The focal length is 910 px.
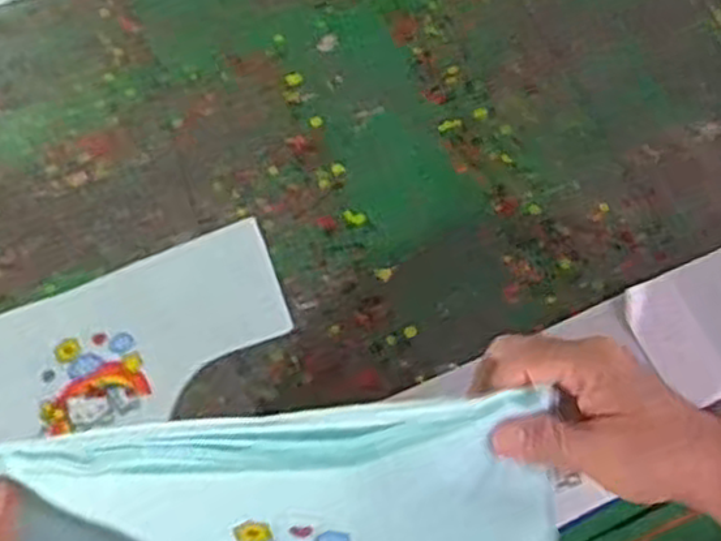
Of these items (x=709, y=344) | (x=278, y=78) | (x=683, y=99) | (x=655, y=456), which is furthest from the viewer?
(x=278, y=78)

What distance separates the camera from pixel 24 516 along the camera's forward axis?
487 mm

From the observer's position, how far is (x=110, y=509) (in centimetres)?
49.3

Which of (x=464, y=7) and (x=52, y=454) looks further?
(x=464, y=7)

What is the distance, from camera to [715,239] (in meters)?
0.700

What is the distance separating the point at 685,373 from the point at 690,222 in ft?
0.422

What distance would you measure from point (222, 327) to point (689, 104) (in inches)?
17.10

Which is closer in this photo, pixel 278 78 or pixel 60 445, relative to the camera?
pixel 60 445

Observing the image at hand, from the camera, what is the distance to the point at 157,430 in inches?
19.24

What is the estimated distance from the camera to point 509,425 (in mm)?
482

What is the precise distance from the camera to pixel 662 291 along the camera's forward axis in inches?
27.12

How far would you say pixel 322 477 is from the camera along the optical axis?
0.484 metres

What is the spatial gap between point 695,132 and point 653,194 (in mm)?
75

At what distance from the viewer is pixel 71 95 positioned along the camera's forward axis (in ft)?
2.875

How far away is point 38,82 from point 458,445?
0.595 meters

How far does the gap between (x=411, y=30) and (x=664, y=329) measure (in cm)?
37.3

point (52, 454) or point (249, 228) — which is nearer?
point (52, 454)

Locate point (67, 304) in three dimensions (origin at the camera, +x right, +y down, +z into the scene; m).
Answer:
(-0.227, 0.024, 0.774)

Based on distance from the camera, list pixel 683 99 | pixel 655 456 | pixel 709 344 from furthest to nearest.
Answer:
pixel 683 99, pixel 709 344, pixel 655 456

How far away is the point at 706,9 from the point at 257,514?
60.2cm

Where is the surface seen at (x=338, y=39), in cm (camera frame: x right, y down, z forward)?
(-2.0, -21.8, 85.8)

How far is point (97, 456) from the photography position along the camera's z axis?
48.4 centimetres

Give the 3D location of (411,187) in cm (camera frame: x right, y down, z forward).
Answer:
(4.4, -7.1, 77.3)
